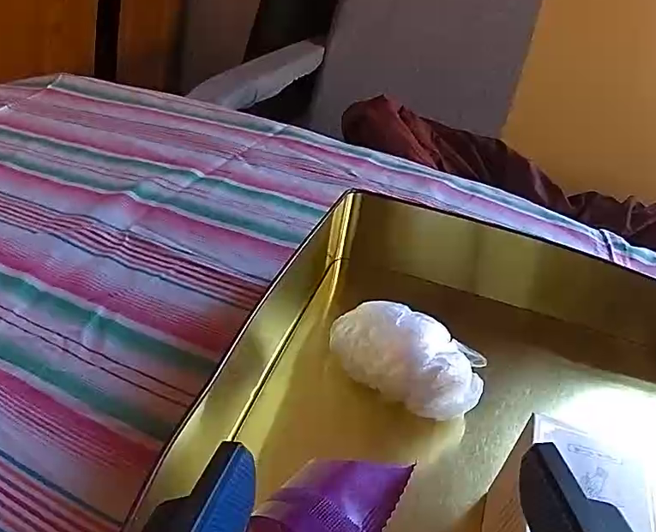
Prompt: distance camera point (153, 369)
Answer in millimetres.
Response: roughly 249 millimetres

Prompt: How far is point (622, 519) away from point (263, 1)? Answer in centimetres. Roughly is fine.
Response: roughly 120 centimetres

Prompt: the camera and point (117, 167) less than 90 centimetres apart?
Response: yep

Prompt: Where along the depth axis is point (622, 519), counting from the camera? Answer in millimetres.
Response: roughly 75 millimetres

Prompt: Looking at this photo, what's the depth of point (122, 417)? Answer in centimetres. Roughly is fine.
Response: roughly 22 centimetres

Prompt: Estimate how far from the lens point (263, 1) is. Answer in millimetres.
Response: roughly 1069 millimetres

